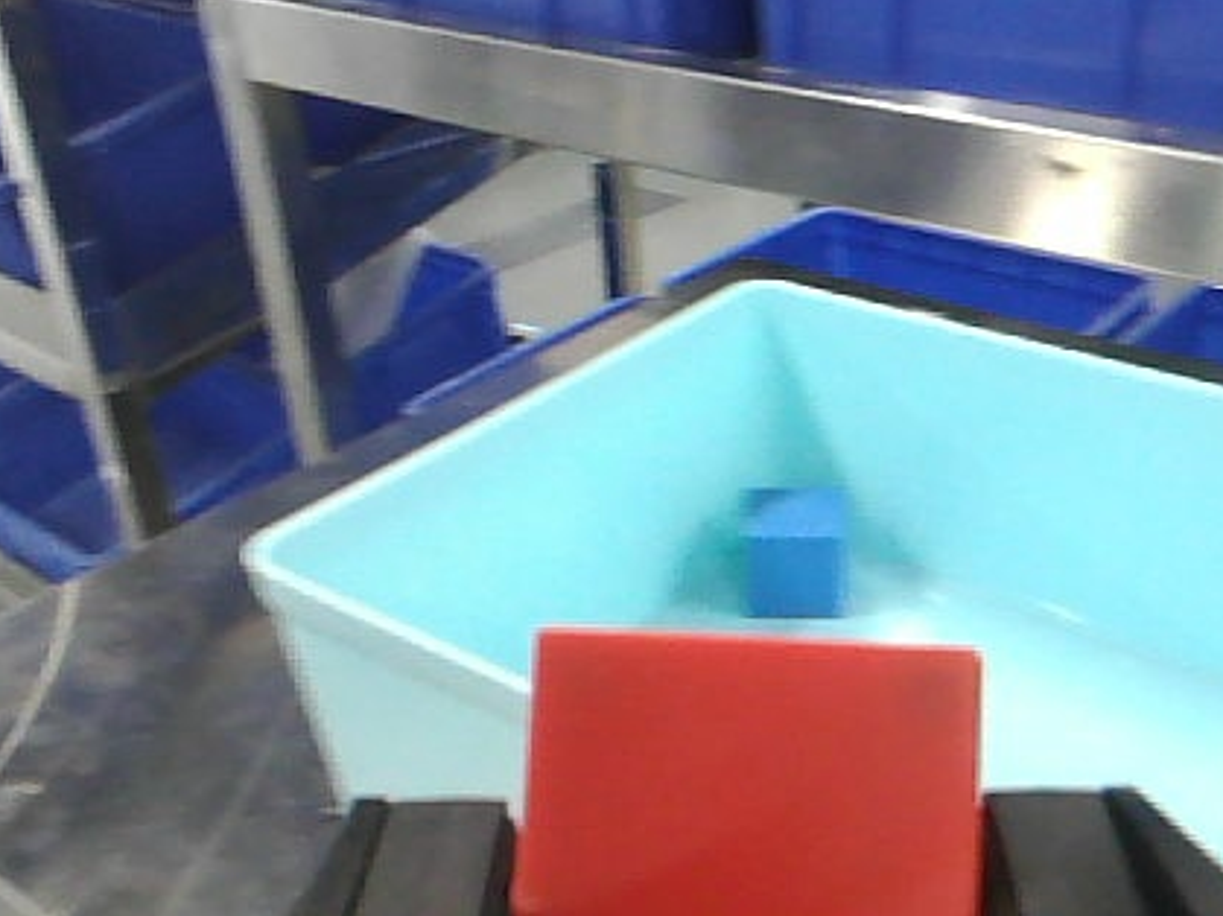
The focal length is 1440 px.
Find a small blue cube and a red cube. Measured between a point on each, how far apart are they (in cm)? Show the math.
Small blue cube: pixel (795, 549), depth ≈ 48.8 cm
Red cube: pixel (754, 867), depth ≈ 10.8 cm
Offset across the image ≈ 2.1 cm
Depth offset = 48.8 - 10.8 = 38.0 cm
Distance = sqrt(offset across the image^2 + depth offset^2) = sqrt(2.1^2 + 38.0^2) = 38.1 cm
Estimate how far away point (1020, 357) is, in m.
0.475
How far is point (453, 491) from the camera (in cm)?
42.6
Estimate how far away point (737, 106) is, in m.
0.790
